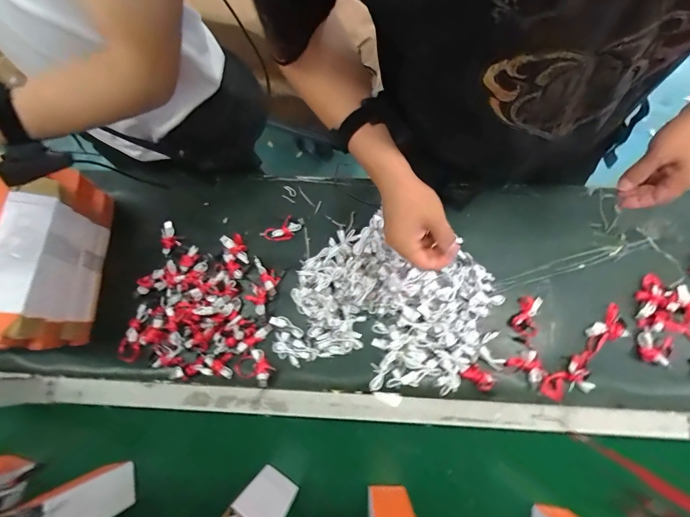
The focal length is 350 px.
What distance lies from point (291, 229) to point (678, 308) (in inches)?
27.93

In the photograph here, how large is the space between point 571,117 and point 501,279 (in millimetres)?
369

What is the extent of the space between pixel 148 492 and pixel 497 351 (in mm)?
669

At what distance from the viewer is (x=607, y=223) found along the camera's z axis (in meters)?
0.672

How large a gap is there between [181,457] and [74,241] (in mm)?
437

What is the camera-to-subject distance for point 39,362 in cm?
62.5

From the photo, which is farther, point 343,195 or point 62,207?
point 343,195

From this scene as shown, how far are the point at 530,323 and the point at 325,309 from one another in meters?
0.363

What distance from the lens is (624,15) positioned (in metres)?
0.228

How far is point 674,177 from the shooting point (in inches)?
17.35

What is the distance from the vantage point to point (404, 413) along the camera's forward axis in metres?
0.593

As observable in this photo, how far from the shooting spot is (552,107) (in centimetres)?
31.7

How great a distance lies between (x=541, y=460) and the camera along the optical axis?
2.137 ft

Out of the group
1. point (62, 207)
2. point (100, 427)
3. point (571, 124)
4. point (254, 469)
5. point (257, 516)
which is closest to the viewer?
point (571, 124)

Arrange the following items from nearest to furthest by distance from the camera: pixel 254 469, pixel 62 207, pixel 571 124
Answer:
pixel 571 124 < pixel 62 207 < pixel 254 469

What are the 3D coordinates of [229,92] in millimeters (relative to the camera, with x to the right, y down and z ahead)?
(-196, -280, 592)

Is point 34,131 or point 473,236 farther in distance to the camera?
point 473,236

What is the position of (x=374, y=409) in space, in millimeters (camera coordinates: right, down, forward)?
(51, 257, 594)

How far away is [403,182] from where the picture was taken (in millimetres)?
434

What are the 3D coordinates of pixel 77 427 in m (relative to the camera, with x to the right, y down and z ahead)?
(-0.460, 0.291, 0.601)

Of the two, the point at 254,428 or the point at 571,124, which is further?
the point at 254,428

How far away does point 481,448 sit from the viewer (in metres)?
0.695

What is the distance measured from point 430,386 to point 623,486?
0.347m
